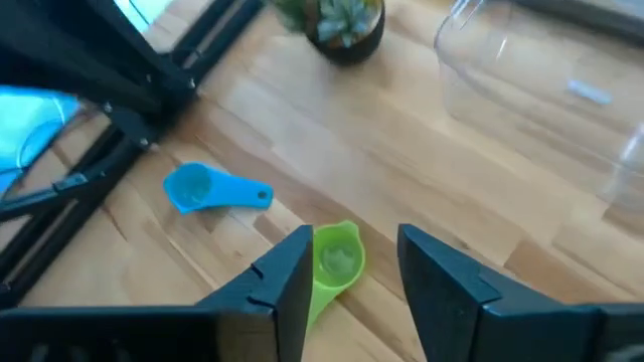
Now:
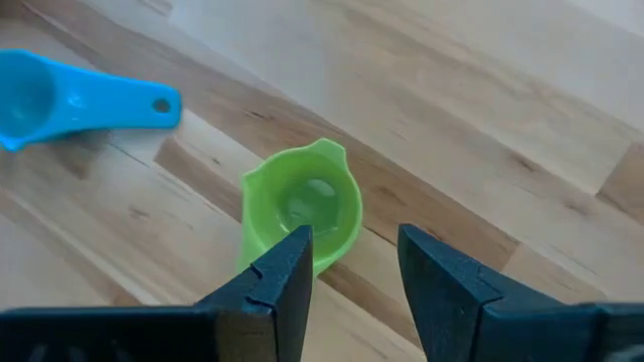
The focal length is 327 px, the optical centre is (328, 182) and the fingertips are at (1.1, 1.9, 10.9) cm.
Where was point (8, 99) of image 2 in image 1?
[186, 187]
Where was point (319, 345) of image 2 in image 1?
[330, 352]
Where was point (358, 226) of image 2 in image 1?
[362, 269]
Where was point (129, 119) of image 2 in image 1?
[244, 201]
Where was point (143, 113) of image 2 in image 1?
[252, 198]
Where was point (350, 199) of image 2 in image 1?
[358, 255]
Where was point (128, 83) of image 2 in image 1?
[247, 182]
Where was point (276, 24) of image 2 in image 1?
[329, 156]
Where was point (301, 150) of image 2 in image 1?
[334, 226]
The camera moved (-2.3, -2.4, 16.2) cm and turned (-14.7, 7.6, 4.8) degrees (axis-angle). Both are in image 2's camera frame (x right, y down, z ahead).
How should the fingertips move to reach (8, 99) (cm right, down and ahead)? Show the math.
Same point in image 1: (186, 187)
Lens distortion: small
Without the rotation = (186, 187) rotated by (14.7, -7.6, -4.8) degrees = (124, 114)
Parallax in x = 124 − 8 = 116 px
Pixels from centre = 124 − 328 = -204 px
Depth = (focal length × move right − pixels from centre × move ahead) ÷ parallax = (327 × (-2.3) − (-204) × 16.2) ÷ 116 = (-752.1 − (-3304.8)) ÷ 116 = 2552.7 ÷ 116 = 22.0 cm
Right of the camera ≈ -21.8 cm
Down from the camera ≈ -5.7 cm
From the fingertips = (right, down, depth) − fingertips = (-21.8, -5.7, 22.0) − (1.1, 1.9, 10.9) = (-22.9, -7.6, 11.1) cm
Between the fingers? no
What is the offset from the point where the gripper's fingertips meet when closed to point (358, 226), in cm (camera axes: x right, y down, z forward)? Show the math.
Same point in image 1: (362, 269)
Lens distortion: small
Without the rotation = (362, 269) rotated by (14.7, -7.6, -4.8) degrees = (321, 182)
Parallax in y = 182 − 226 = -44 px
Pixels from centre = 182 − 182 = 0 px
Depth = (focal length × move down − pixels from centre × move ahead) ÷ parallax = (327 × (-2.4) − 0 × 16.2) ÷ (-44) = (-784.8 − 0) ÷ (-44) = -784.8 ÷ (-44) = 17.8 cm
Right of the camera = (x − centre x) × depth ÷ focal length = (358 − 328) × 17.8 ÷ 327 = 1.6 cm
Down from the camera = (y − centre y) × depth ÷ focal length = (226 − 182) × 17.8 ÷ 327 = 2.4 cm
From the fingertips = (right, down, depth) − fingertips = (1.6, 2.4, 17.8) − (1.1, 1.9, 10.9) = (0.5, 0.5, 6.9) cm
Between the fingers? no
